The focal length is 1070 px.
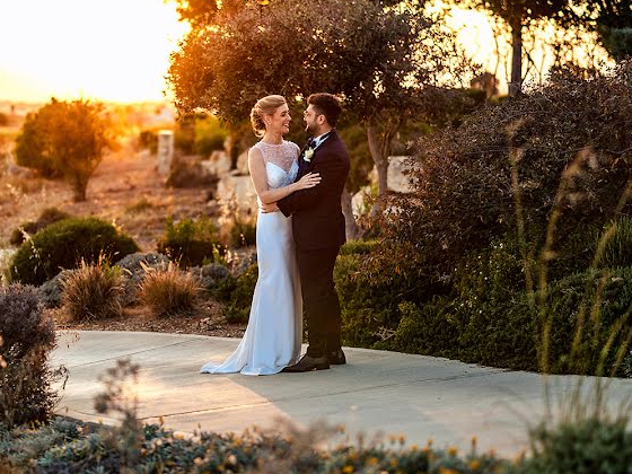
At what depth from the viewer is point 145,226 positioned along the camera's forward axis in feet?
73.6

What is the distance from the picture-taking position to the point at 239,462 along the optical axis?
17.3 ft

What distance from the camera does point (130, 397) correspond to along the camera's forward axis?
7467mm

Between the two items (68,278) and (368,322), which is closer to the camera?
(368,322)

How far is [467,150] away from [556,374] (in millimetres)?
2695

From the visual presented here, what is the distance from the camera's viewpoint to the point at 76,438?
638 centimetres

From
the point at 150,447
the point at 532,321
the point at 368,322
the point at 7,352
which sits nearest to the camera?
the point at 150,447

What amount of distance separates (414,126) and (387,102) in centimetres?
729

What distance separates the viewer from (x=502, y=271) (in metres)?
9.43

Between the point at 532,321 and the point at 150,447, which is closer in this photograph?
the point at 150,447

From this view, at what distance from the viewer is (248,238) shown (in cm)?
1771

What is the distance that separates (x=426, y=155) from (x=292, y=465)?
6195 mm

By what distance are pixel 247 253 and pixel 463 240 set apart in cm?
706

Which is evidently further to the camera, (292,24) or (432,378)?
(292,24)

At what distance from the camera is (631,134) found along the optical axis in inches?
397

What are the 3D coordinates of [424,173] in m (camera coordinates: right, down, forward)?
(1.04, -0.61, 10.30)

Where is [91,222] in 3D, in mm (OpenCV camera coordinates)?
(-3195, -199, 15194)

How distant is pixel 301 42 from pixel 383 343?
4.85m

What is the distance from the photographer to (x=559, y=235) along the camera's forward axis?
983 cm

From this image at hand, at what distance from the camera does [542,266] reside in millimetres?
8385

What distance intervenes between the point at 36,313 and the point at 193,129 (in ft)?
105

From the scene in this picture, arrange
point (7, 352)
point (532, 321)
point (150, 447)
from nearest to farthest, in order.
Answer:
point (150, 447) < point (7, 352) < point (532, 321)

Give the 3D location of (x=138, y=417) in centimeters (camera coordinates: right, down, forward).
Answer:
(-114, 116, 691)
